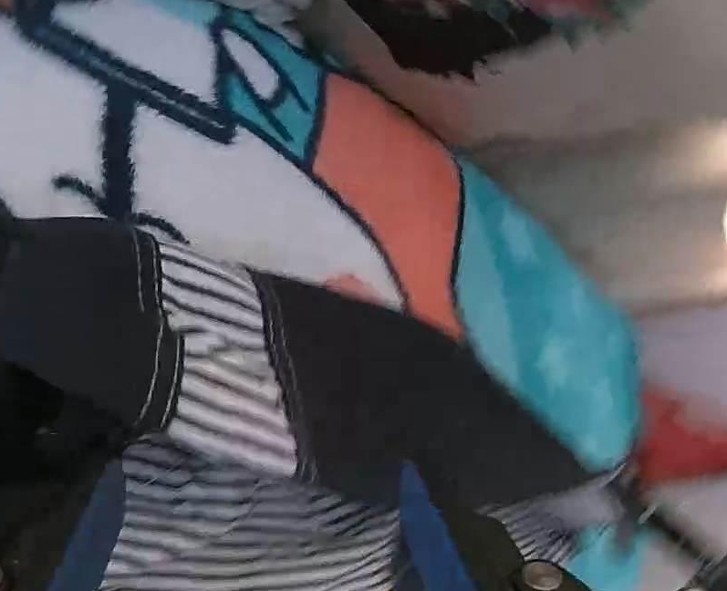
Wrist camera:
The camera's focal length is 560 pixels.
### Report the depth value at the surface at (179, 134). Reply in plain English.
The z-distance from the camera to the surface at (179, 134) is 21.9 cm.

### How much distance separates the camera from the surface at (326, 151)? Reply in plain English.
From the viewpoint of this photo, the surface at (326, 151) is 29.1 cm away.

### Guess how far the surface at (244, 18) is from the lens. Reply in plain English.
From the viewpoint of this photo, the surface at (244, 18) is 25.9 cm away.

### Which one is less deep in the scene, the surface at (692, 47) or the surface at (262, 23)? Reply in plain English.
Comparing the surface at (692, 47) and the surface at (262, 23), the smaller distance from the camera belongs to the surface at (692, 47).

### Distance between the surface at (692, 47) and the surface at (633, 233) please
Reply in plain English.
The straight-line distance between the surface at (692, 47) and the surface at (633, 233) is 38.6 cm.

### Compute the depth of the surface at (280, 85) in camera coordinates. Reply in plain English.
The scene depth at the surface at (280, 85) is 27.1 cm.

### what depth is the surface at (633, 233) at
Reply in plain English.
The surface at (633, 233) sits 56.0 cm from the camera.

### Please determine how far apart the surface at (244, 18) and the surface at (262, 23) are. Reply in plain English.
The distance of the surface at (244, 18) from the surface at (262, 23) is about 1.2 cm.

